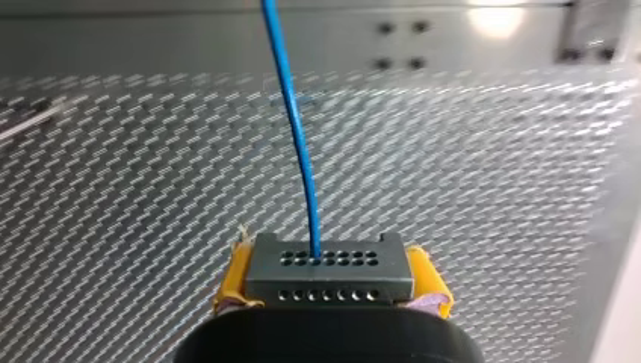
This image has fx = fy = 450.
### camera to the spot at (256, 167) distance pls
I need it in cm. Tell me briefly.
I'd estimate 45.1 cm.

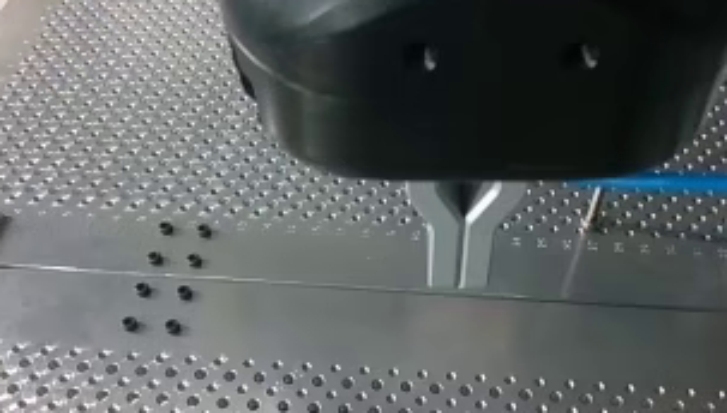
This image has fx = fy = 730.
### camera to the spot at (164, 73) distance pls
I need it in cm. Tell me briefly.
I'd estimate 72.4 cm.

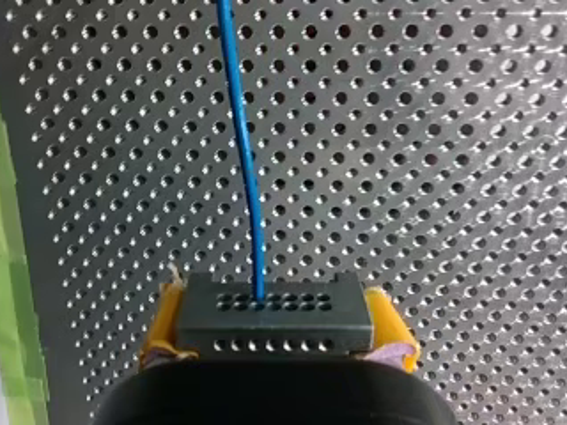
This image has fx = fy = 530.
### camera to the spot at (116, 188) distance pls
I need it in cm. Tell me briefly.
I'd estimate 38.4 cm.

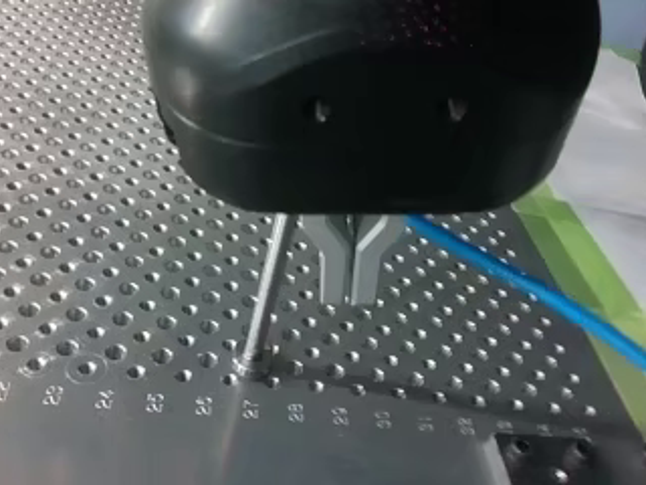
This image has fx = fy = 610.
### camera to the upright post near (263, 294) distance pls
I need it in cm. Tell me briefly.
I'd estimate 24.8 cm.

